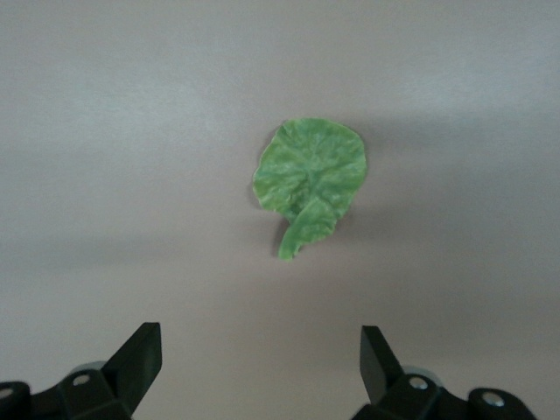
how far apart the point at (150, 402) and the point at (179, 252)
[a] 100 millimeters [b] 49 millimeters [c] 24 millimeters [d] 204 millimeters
d
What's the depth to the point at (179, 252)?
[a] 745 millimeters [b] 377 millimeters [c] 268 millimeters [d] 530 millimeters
b
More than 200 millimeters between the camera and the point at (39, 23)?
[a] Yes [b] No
a
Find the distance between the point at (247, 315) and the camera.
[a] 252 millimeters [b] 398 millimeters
b
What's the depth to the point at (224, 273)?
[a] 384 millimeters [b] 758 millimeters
a
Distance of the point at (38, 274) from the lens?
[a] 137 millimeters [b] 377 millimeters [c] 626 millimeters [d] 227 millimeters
b
